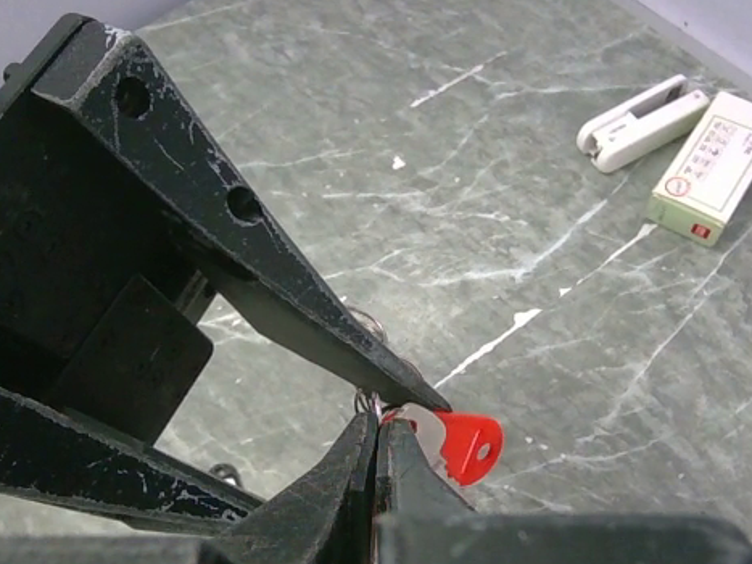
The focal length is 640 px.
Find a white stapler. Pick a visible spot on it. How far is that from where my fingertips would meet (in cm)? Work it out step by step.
Where the fingertips would meet: at (393, 423), depth ≈ 14.9 cm
White stapler: at (654, 118), depth ≈ 49.2 cm
Ahead = object depth − fingertip depth = 49.2 − 14.9 = 34.3 cm
Right of the fingertips ≈ 19.7 cm
Down from the fingertips ≈ -19.9 cm
Straight-line distance = √(ahead² + right² + down²) = √(34.3² + 19.7² + (-19.9)²) = 44.3 cm
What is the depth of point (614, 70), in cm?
55.6
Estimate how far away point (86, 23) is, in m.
0.126
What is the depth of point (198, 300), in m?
0.191
